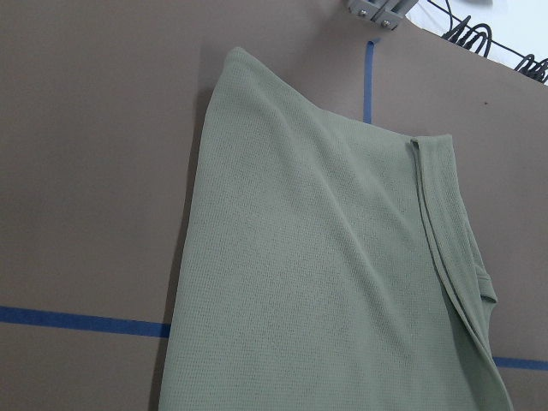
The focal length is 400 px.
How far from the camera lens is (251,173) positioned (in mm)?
358

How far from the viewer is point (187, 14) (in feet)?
1.27

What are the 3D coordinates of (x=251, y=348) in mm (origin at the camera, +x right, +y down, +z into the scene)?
(-18, 111, 314)

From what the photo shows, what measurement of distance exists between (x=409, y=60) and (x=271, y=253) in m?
0.32

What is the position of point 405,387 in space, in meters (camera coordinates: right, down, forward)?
(0.118, 0.162, 0.359)

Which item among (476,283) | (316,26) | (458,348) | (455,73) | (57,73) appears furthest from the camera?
(455,73)

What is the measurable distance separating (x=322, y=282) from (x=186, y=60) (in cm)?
24.1

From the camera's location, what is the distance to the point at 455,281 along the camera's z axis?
1.347 ft

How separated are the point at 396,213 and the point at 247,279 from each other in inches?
7.10

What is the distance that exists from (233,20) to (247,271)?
0.26m

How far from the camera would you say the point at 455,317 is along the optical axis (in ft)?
1.31

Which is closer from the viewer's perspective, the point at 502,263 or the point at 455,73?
the point at 502,263

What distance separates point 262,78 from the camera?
0.37 m

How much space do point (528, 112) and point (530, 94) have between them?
3.5 cm

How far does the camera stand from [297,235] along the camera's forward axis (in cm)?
36.1

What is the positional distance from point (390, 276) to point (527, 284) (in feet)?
0.65

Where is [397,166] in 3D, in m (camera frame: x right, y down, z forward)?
(0.134, -0.045, 0.432)

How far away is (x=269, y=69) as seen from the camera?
0.38 meters

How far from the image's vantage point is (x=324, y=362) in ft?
1.10

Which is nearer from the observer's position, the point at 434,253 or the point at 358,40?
the point at 434,253

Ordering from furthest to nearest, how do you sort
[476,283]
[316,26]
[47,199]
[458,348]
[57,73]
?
1. [316,26]
2. [476,283]
3. [458,348]
4. [57,73]
5. [47,199]

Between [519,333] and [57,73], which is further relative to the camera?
[519,333]

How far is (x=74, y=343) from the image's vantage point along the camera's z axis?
10.74 inches
